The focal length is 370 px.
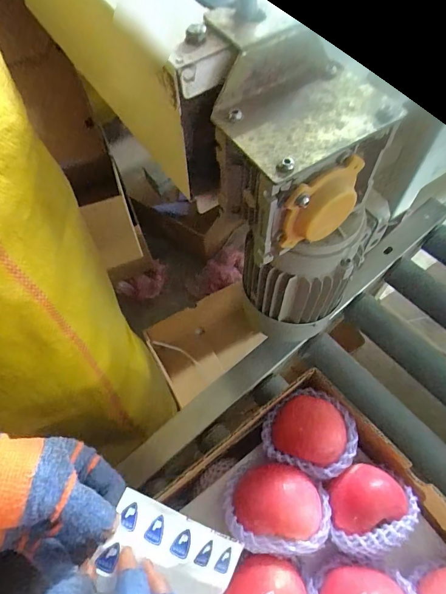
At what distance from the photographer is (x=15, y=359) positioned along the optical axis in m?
0.396

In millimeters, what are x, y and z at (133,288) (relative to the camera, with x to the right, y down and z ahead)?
(-290, -27, 1220)

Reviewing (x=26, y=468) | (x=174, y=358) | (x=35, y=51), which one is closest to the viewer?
(x=26, y=468)

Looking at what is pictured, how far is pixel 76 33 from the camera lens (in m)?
0.527

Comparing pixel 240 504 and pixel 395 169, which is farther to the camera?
pixel 395 169

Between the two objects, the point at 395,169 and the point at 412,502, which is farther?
the point at 395,169

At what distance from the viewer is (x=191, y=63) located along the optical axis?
255 millimetres

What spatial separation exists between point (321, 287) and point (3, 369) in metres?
0.352

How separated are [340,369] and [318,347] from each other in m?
0.049

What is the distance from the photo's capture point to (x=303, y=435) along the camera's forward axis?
0.387 m

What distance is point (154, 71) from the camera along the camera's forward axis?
1.799 ft

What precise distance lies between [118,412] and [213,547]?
0.309 m

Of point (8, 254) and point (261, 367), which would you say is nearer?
point (8, 254)

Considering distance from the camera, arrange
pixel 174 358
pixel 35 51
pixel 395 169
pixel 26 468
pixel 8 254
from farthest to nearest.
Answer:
pixel 174 358, pixel 35 51, pixel 395 169, pixel 8 254, pixel 26 468

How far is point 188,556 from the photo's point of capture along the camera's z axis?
0.245 m

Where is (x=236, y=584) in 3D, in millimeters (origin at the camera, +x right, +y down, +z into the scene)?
(12, 260, 338)

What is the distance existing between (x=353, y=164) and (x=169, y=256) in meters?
0.998

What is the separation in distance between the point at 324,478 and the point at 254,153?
329 millimetres

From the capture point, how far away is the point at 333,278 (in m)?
0.393

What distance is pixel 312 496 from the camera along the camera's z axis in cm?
37.0

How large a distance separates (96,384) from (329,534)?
0.314 metres

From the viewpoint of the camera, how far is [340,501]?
0.378m

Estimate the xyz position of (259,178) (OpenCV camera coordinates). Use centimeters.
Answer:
(2.5, -8.2, 26.0)
